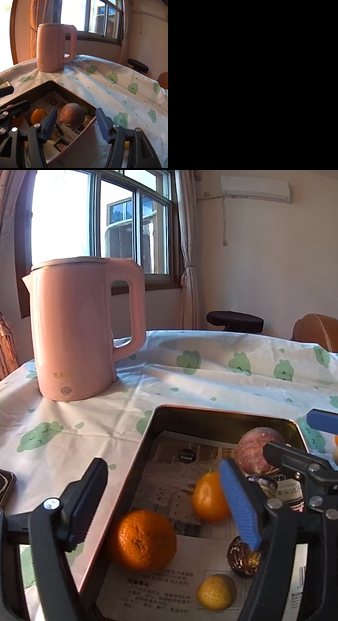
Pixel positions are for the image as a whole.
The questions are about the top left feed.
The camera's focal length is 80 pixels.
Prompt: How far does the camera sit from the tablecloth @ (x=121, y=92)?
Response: 25.1 cm.

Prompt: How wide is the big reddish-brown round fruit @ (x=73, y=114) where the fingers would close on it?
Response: 4.4 cm.

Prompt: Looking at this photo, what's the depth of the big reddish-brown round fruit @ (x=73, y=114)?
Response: 12.9 cm.

